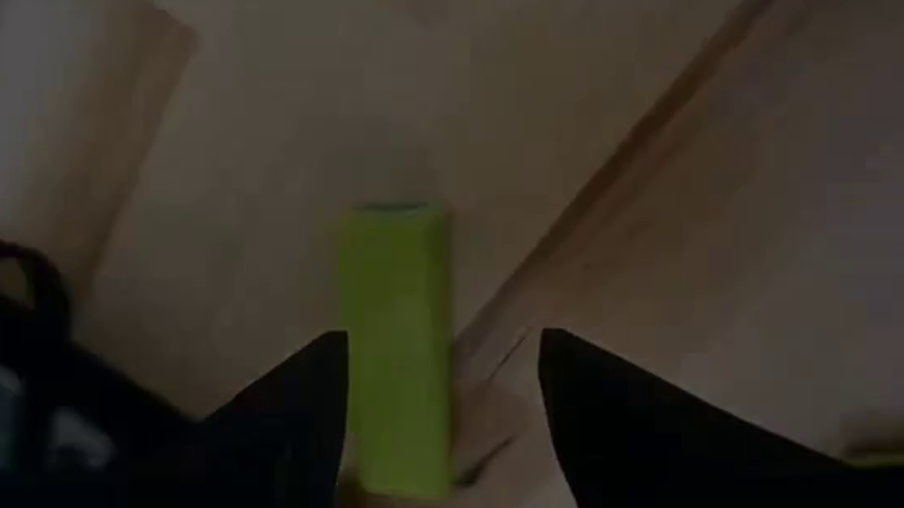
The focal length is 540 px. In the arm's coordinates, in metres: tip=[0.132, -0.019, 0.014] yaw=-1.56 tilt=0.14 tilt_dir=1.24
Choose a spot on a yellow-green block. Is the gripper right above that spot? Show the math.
Yellow-green block: at (395, 345)
Spot straight below the gripper: (448, 314)
Error right in the image ≈ -0.012 m
Error up in the image ≈ -0.007 m
Image right, in the arm's axes = (cos(yaw), sin(yaw)) = (cos(-1.56), sin(-1.56)) = (0.011, -1.000)
Image up, in the arm's axes = (-sin(yaw), cos(yaw)) = (1.000, 0.011)
Move = error right × image right + error up × image up = -0.012 × (0.011, -1.000) + (-0.007) × (1.000, 0.011) = (-0.007, 0.012) m
New position = tip + move = (0.132, -0.019) + (-0.007, 0.012) = (0.125, -0.007) m
Length of the move = √((-0.007)² + 0.012²) = 0.014 m
Lined up (within 0.02 m)? 0.014 < 0.02, so yes
